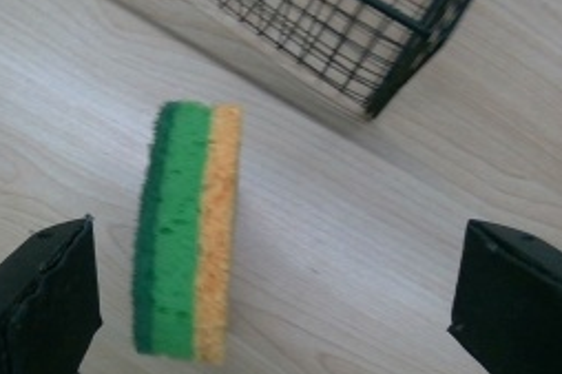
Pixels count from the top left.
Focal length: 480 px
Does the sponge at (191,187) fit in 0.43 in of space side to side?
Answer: no
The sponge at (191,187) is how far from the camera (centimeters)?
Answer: 13.6 cm
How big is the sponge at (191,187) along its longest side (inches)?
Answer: 3.0 in
